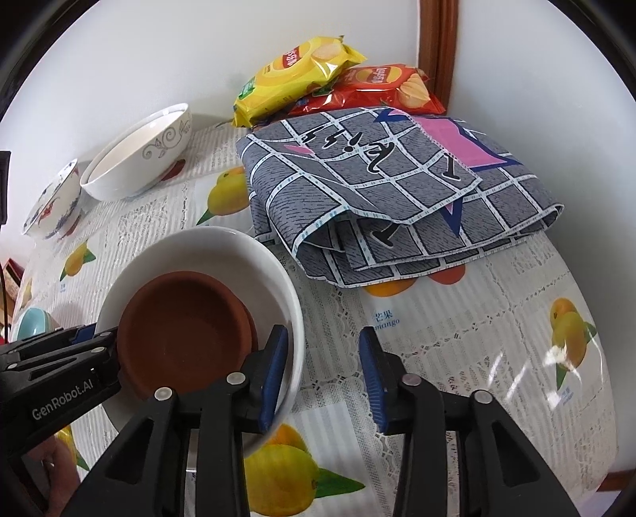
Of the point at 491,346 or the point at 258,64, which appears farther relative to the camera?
the point at 258,64

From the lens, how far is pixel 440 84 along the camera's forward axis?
33.9 cm

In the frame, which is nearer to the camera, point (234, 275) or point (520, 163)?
point (234, 275)

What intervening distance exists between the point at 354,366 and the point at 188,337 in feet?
0.31

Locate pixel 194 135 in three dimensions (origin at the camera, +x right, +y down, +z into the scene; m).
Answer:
(-0.217, -0.229, 0.328)

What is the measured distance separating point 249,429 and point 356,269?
0.10 m

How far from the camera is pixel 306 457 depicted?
10.8 cm

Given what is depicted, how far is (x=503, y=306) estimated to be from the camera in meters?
0.14

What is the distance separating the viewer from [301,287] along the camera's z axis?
16.4 cm

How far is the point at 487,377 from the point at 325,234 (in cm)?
14.2

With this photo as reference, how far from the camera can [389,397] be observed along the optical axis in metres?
0.07

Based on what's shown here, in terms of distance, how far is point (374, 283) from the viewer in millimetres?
145

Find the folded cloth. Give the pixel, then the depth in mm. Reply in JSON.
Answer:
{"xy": [398, 191], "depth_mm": 166}

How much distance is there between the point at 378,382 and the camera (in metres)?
0.08

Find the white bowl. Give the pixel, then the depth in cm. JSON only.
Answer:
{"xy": [207, 255], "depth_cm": 12.8}

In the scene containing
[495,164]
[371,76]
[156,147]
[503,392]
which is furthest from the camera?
[371,76]

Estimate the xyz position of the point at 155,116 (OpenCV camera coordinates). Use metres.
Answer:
(-0.282, -0.260, 0.279)

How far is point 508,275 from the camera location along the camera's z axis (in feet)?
0.51

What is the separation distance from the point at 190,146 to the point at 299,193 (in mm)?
311
